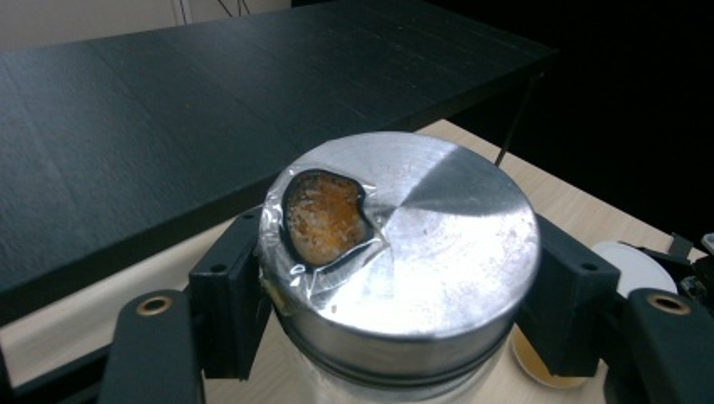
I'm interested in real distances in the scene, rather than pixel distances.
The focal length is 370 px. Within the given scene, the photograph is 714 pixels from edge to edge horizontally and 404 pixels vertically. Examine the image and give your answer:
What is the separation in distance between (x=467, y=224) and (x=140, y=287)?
1.298 ft

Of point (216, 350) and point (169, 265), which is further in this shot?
point (169, 265)

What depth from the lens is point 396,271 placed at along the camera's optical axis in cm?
6.9

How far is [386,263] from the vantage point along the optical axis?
71mm

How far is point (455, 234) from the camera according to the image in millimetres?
75

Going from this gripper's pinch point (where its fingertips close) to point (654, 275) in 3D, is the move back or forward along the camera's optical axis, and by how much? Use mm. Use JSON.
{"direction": "forward", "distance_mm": 146}

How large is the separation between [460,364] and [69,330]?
40.1 cm

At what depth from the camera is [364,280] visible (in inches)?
2.68

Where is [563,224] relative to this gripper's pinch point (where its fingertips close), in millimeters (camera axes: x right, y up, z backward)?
(276, -23, -391)

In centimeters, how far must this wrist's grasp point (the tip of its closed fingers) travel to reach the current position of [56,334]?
37.8

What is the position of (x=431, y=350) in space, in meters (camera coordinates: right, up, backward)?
(0.013, -0.026, -0.063)

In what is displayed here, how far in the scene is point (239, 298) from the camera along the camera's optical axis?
7.5 cm

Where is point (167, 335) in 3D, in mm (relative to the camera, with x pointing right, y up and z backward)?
(-32, -22, -61)

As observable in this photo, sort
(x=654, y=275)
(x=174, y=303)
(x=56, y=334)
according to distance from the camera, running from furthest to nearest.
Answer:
(x=56, y=334)
(x=654, y=275)
(x=174, y=303)

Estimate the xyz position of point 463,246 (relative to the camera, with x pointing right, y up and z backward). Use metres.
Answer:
(0.021, -0.009, -0.074)

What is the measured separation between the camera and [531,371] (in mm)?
341

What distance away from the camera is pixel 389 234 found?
7.5cm

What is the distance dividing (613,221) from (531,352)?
29.3 centimetres

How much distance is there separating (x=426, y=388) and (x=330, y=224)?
0.04 meters

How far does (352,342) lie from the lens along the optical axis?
63 millimetres

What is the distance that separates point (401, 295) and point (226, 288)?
3.5cm

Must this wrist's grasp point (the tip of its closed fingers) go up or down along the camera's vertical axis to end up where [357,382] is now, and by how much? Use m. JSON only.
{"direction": "down", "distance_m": 0.027}

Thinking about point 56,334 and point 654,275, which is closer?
point 654,275

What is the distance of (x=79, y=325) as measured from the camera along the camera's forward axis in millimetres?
340

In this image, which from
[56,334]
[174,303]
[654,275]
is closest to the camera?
[174,303]

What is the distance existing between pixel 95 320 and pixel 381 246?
1.268 feet

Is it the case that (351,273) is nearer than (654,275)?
Yes
